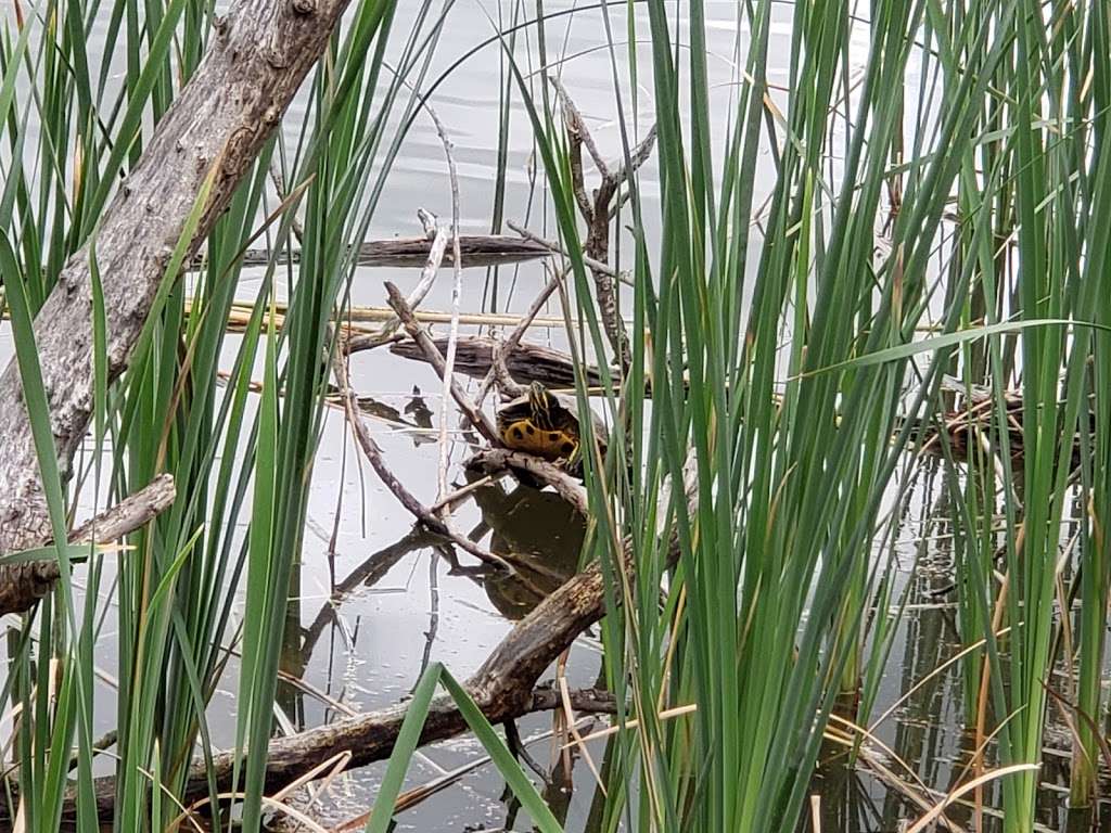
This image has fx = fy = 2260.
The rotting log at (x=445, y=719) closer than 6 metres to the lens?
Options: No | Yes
Yes
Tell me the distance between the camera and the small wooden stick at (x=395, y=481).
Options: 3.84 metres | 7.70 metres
3.84 metres
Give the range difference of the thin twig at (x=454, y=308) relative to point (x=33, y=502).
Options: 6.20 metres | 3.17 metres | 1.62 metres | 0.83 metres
1.62 metres
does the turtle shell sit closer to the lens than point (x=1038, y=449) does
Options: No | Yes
No
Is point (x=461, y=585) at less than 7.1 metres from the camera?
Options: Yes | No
Yes
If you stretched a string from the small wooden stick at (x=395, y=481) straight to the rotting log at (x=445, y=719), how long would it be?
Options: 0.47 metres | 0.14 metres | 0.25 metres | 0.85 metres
0.85 metres
